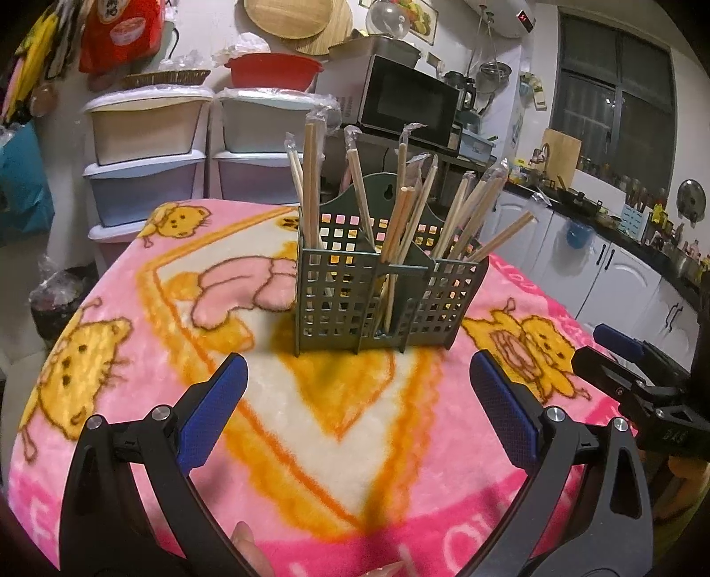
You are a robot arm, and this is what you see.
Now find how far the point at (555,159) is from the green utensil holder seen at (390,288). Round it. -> 210 cm.
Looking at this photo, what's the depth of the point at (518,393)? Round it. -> 8 cm.
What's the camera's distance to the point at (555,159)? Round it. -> 144 cm.
